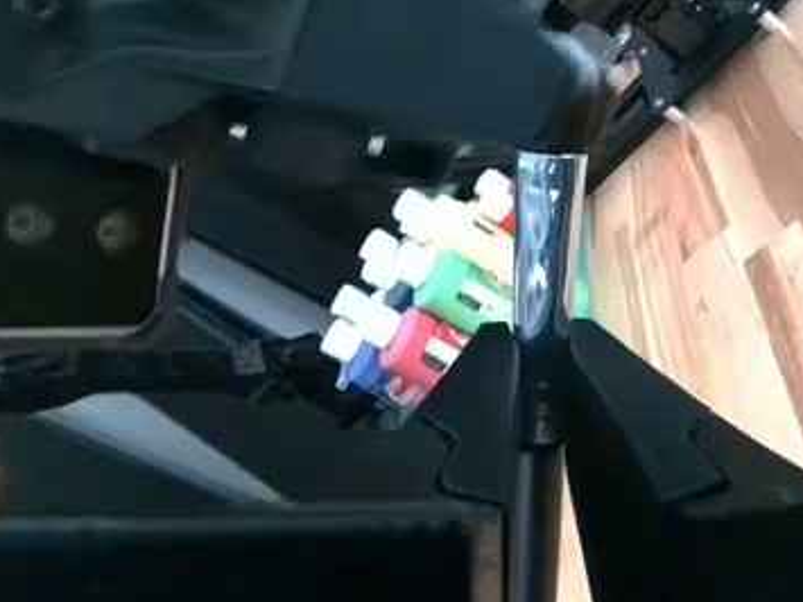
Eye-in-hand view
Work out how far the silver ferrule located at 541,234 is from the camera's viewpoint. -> About 9.7cm.
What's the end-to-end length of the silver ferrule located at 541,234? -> About 2.9cm.
